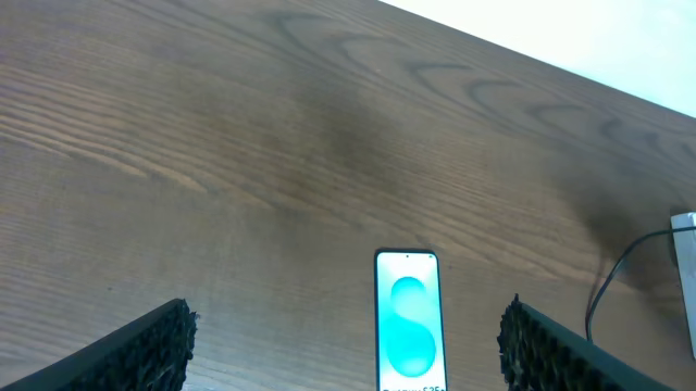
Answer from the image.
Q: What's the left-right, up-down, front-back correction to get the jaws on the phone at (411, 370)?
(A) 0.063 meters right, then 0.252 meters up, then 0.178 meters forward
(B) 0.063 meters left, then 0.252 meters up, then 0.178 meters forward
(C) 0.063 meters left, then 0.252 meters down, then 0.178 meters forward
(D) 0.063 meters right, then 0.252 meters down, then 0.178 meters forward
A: D
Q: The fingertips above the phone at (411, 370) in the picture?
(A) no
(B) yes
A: B
